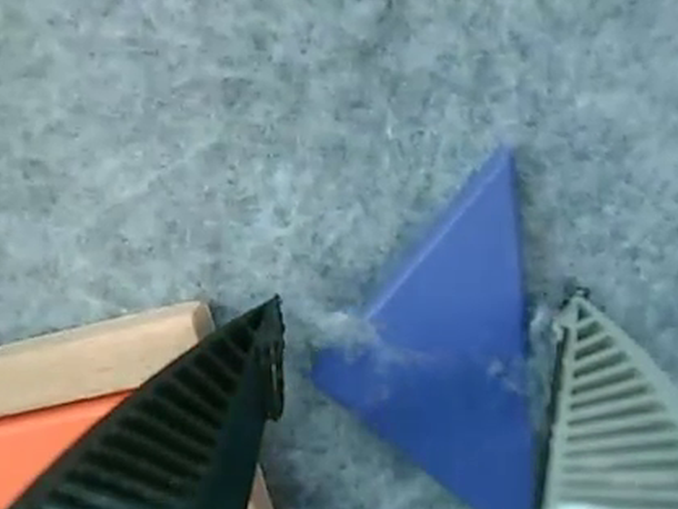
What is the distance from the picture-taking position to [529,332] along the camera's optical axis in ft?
0.395

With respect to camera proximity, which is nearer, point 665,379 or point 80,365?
point 665,379

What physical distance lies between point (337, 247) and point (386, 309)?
0.013 metres

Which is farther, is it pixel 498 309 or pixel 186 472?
pixel 498 309

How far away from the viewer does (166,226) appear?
0.123 m

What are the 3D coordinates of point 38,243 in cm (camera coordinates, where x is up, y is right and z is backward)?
(0.2, -5.2, -12.7)

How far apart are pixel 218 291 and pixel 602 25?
74 millimetres

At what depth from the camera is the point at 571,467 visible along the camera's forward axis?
0.087m

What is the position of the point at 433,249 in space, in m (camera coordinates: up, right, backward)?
(0.001, 0.015, -0.116)

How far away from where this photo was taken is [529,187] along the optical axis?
0.115 metres

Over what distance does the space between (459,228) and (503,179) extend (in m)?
0.010

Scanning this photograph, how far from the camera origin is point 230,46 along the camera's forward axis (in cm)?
11.4

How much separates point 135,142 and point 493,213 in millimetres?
59

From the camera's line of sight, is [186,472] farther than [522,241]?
No

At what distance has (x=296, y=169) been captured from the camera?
4.65 inches

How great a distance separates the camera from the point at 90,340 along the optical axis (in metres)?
0.122

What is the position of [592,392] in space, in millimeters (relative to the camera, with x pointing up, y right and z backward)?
(-18, 34, -100)

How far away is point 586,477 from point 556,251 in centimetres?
4.1

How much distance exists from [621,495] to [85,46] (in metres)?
0.099

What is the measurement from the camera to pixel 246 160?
4.67 inches

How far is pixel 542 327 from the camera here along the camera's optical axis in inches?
4.74
